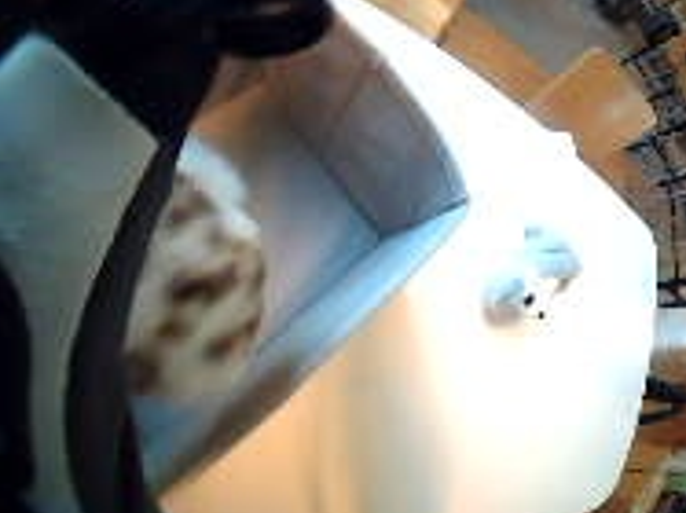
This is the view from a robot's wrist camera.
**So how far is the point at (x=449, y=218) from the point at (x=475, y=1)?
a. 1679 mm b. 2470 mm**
b. 2470 mm

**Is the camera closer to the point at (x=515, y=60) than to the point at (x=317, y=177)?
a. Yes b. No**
b. No

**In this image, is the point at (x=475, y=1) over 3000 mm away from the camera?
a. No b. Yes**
a. No

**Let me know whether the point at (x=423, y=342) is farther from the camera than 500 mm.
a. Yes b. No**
b. No

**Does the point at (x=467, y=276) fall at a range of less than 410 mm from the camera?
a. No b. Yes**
b. Yes

